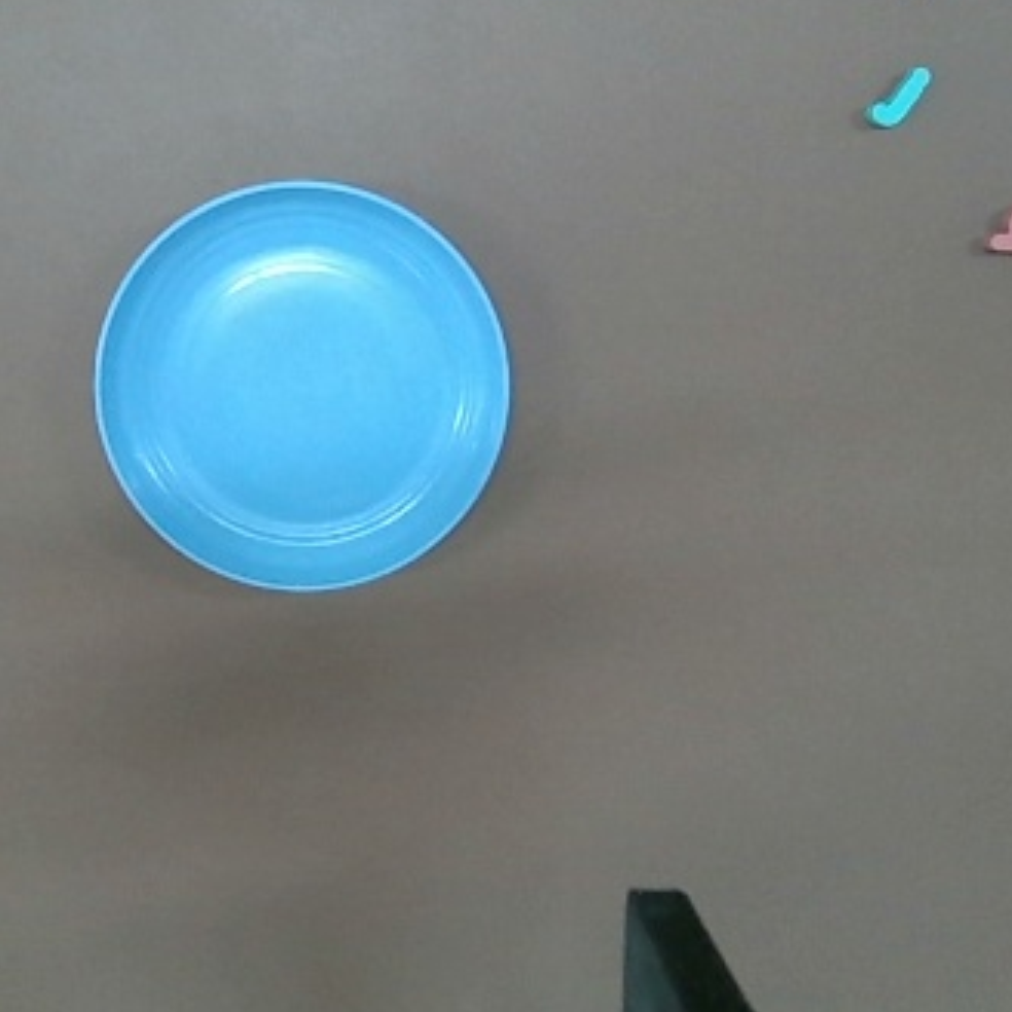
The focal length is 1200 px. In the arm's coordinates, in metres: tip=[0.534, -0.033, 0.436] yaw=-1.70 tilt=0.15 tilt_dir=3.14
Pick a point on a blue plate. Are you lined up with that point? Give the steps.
Blue plate: at (303, 350)
Going straight down, the gripper lands at: (313, 386)
Gap right in the image: about -0.003 m
Gap up in the image: about 0.019 m
Image right, in the arm's axes = (cos(yaw), sin(yaw)) = (cos(-1.70), sin(-1.70)) = (-0.129, -0.992)
Image up, in the arm's axes = (-sin(yaw), cos(yaw)) = (0.992, -0.129)
Move = gap right * image right + gap up * image up = -0.003 * (-0.129, -0.992) + 0.019 * (0.992, -0.129) = (0.019, 0.001) m
Target = tip + move = (0.534, -0.033) + (0.019, 0.001) = (0.553, -0.032) m
Distance to move = sqrt(0.019^2 + 0.001^2) = 0.019 m
Lined up (within 0.02 m)? 0.019 < 0.02, so yes
